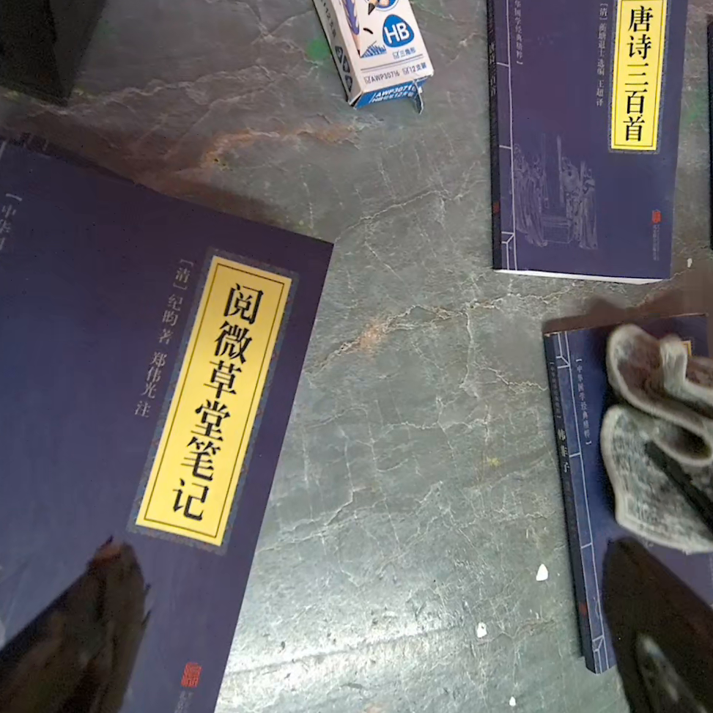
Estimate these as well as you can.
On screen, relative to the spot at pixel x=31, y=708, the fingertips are higher.
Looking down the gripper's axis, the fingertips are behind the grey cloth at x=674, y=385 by 17 centimetres.
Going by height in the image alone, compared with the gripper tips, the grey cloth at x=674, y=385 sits higher.
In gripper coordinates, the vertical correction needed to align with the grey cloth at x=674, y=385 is 9 centimetres down.
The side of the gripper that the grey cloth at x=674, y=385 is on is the right.
